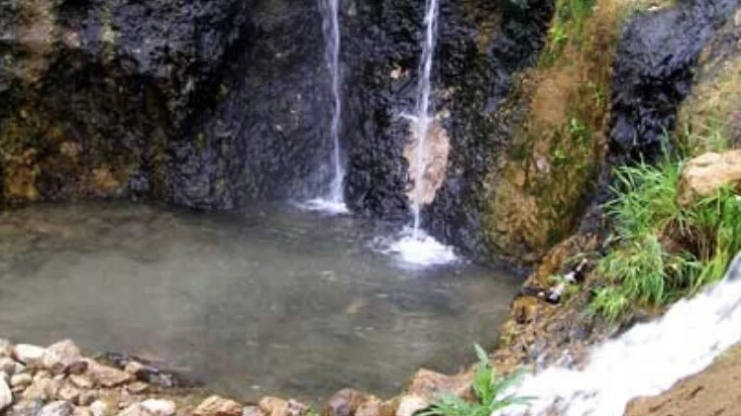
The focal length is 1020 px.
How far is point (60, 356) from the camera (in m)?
5.727
